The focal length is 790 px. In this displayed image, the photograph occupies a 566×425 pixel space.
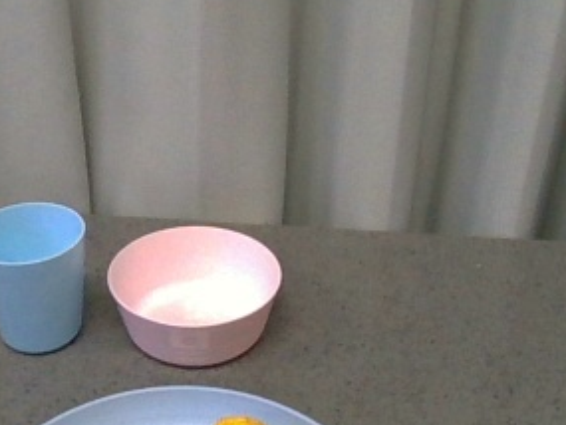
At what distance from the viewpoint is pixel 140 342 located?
52.7 cm

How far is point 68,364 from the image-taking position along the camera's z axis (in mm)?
524

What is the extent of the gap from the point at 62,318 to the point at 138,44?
23.2 centimetres

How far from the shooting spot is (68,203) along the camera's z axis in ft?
2.28

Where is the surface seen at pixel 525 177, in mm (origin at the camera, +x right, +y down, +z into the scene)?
(201, -29, 686)

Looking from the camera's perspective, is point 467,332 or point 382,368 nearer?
point 382,368

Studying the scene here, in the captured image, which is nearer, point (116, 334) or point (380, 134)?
point (116, 334)

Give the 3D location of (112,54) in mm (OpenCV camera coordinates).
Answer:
(-139, -128, 635)

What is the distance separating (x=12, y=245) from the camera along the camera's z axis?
54.1 cm

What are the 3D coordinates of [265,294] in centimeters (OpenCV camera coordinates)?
(-1.3, 5.8, 56.1)

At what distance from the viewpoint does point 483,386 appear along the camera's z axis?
528mm

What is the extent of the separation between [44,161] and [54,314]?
0.20m

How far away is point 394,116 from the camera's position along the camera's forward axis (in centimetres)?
65.6

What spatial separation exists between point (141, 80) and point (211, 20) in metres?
0.08

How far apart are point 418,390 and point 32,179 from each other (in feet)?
1.22

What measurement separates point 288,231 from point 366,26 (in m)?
0.18

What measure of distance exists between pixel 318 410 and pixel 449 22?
337mm

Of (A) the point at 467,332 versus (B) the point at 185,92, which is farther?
(B) the point at 185,92

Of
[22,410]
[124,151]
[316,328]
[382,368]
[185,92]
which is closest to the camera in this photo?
[22,410]

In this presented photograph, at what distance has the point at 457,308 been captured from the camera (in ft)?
1.98

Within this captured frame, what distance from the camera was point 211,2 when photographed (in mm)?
593

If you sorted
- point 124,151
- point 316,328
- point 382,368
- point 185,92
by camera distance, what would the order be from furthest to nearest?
point 124,151, point 185,92, point 316,328, point 382,368

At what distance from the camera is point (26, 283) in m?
0.49
